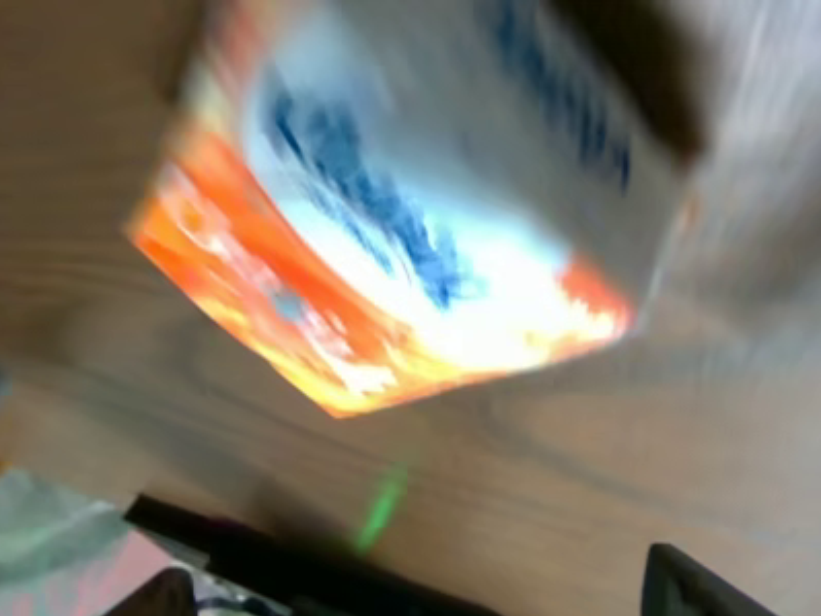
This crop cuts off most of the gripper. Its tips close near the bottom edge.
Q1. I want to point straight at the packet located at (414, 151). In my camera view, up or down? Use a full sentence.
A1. In the gripper's camera frame, the direction toward the packet located at (414, 151) is up.

